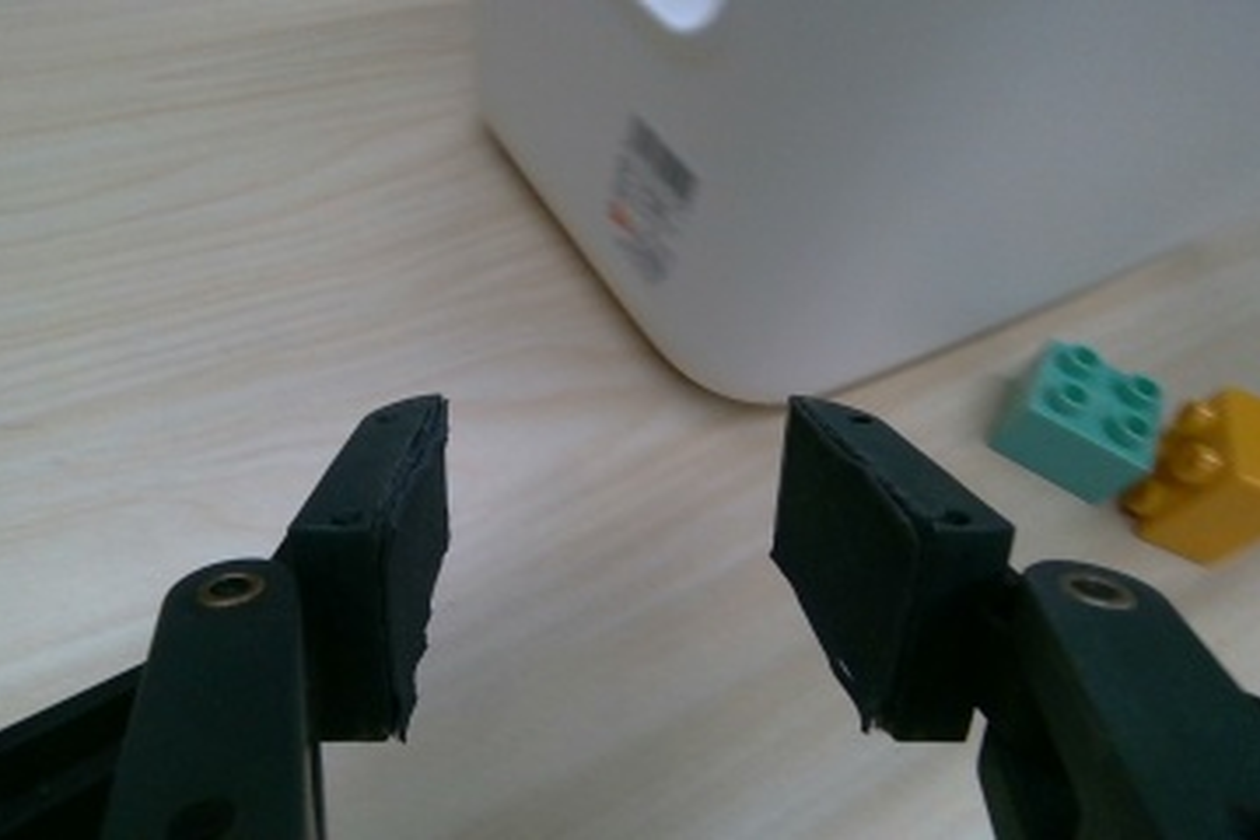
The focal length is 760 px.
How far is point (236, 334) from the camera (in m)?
0.200
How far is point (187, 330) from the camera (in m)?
0.198
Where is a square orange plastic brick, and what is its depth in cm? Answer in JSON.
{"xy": [1216, 498], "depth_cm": 18.0}
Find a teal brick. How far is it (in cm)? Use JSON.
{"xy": [1076, 428], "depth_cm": 19.2}
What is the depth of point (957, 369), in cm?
22.7
